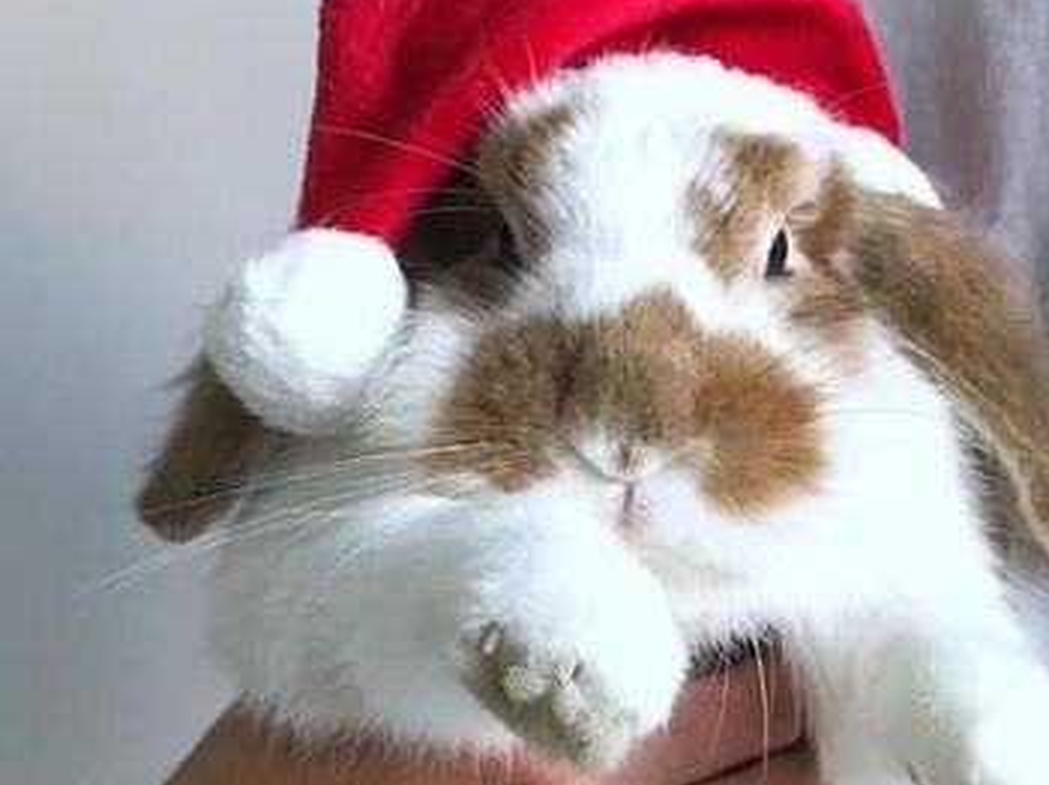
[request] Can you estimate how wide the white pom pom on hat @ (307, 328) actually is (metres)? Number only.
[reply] 0.036
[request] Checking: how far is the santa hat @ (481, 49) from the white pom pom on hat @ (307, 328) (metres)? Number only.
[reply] 0.063
